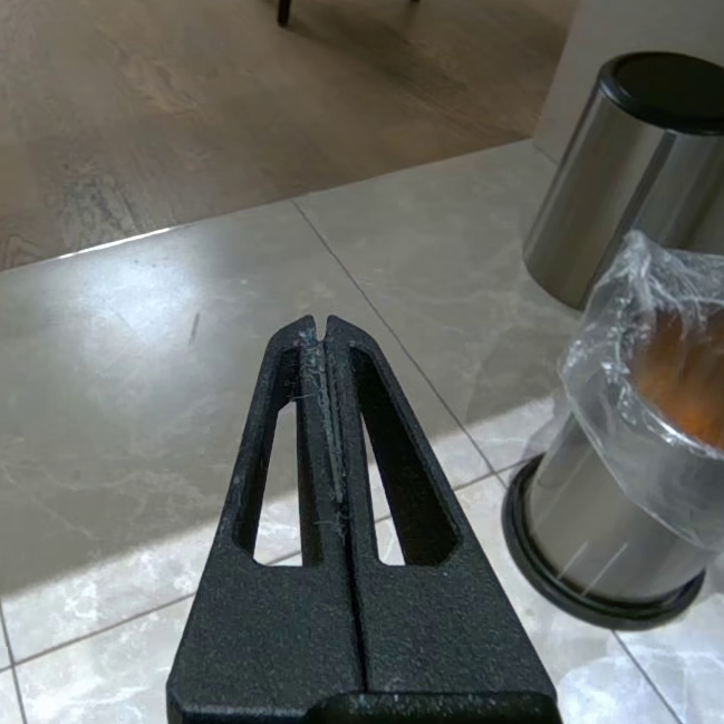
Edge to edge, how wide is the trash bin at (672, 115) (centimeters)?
19.9 centimeters.

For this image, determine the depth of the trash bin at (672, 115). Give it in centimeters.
89.7 centimeters.

